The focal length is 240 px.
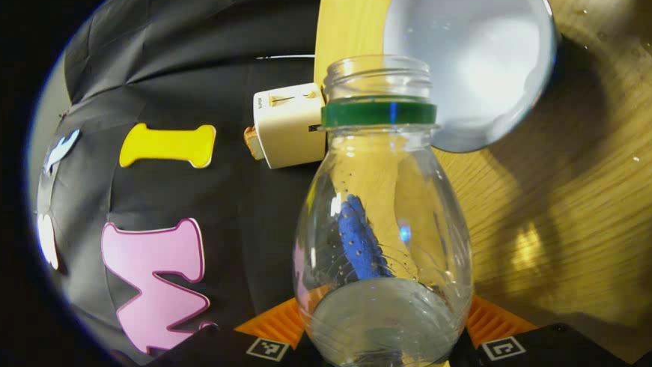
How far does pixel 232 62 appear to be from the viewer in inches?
26.37

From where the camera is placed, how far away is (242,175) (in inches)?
21.91

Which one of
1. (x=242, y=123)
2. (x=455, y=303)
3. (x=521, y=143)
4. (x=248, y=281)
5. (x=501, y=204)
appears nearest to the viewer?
(x=455, y=303)

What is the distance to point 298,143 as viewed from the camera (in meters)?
0.539

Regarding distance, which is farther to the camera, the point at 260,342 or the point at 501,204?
the point at 501,204

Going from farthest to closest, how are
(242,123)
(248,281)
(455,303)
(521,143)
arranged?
(242,123) → (248,281) → (521,143) → (455,303)

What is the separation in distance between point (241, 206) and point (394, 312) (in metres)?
0.506

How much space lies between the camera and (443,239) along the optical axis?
0.067 metres

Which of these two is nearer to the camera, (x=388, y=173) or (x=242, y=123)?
(x=388, y=173)

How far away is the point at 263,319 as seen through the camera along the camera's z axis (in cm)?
9.4

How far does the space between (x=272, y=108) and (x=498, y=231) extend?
460mm

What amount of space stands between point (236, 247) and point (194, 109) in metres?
0.452

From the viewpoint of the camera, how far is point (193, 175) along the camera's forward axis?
20.69 inches

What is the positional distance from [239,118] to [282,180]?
0.758 feet

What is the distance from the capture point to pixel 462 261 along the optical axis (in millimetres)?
69

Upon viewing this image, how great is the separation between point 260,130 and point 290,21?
0.496 m

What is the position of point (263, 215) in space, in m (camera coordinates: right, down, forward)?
(-0.140, 0.079, 0.518)

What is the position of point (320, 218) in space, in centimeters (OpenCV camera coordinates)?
(-0.2, 1.3, 7.6)

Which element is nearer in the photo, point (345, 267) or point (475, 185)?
point (345, 267)

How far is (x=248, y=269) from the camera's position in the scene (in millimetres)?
437

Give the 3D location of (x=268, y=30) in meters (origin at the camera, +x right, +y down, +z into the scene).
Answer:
(-0.224, -0.543, 0.608)

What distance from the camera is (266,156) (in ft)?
1.814

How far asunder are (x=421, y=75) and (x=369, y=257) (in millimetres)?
68
